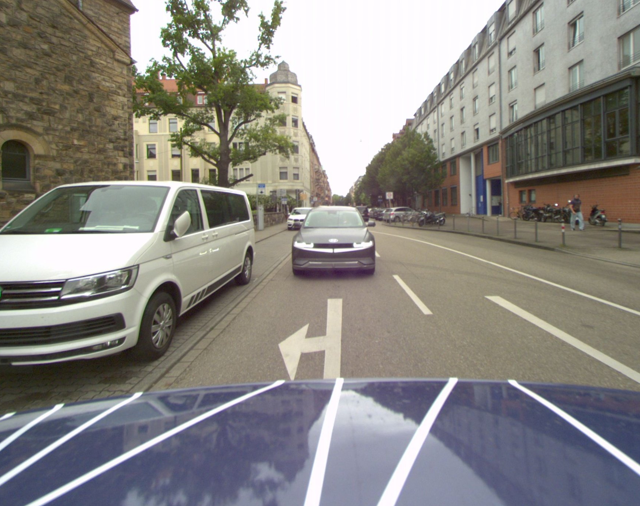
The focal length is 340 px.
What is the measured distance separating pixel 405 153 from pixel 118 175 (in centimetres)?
3428

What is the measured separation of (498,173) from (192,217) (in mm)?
30142

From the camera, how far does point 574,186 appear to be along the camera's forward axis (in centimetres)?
1896

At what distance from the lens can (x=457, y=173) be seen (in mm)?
38334

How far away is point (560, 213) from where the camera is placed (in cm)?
1988

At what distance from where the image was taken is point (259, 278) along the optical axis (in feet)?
27.4

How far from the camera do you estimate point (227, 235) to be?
19.2 ft

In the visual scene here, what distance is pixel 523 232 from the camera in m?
17.3

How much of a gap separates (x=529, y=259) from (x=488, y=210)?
23.8 metres

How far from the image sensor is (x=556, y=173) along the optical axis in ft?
62.7

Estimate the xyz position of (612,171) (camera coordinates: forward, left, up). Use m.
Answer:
(16.11, -15.25, 4.21)

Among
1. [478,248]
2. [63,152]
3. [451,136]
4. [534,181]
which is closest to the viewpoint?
[63,152]

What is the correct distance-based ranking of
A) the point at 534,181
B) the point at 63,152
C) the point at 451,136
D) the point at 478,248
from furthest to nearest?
the point at 451,136
the point at 534,181
the point at 478,248
the point at 63,152

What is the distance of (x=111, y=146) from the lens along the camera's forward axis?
37.7ft

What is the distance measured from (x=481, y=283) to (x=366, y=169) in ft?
194

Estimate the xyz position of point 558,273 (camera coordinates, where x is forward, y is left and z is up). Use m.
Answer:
(8.16, -6.00, -0.50)

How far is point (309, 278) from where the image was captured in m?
8.24

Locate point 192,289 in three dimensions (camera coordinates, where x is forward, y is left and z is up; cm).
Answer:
(447, 160, -44)

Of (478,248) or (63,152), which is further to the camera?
(478,248)

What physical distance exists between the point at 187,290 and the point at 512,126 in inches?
1056

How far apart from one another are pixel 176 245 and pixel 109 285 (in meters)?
0.83

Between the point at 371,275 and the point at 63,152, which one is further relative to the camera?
the point at 63,152

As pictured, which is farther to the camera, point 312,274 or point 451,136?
point 451,136
